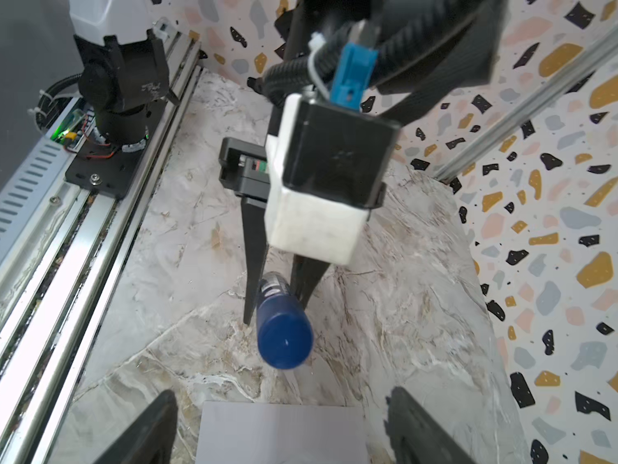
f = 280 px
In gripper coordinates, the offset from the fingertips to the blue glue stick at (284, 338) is 1 millimetre to the right, 1 millimetre up and 27 millimetres forward.
